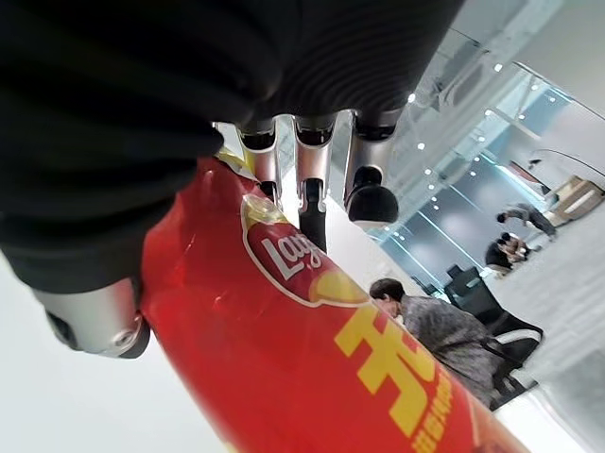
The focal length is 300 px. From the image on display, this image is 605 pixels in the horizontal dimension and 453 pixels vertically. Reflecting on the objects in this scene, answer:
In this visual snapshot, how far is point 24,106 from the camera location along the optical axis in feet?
0.231

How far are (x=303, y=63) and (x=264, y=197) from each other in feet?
0.220

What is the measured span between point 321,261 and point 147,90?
3.73 inches

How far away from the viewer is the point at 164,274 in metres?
0.126

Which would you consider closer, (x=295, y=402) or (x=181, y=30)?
(x=181, y=30)

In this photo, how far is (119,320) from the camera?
125 mm

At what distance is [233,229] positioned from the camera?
0.404 ft

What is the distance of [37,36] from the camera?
2.05 inches

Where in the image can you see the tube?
(321, 378)

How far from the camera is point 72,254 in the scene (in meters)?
0.089

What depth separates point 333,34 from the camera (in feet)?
0.308

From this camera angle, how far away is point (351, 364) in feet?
0.334

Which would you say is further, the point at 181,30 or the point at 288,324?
the point at 288,324

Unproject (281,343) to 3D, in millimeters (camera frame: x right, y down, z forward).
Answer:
(-2, 37, 102)

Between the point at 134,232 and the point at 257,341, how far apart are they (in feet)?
0.186

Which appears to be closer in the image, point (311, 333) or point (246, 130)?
point (311, 333)

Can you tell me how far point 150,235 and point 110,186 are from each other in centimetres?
5.0

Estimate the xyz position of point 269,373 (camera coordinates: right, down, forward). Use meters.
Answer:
(-0.006, 0.047, 0.100)
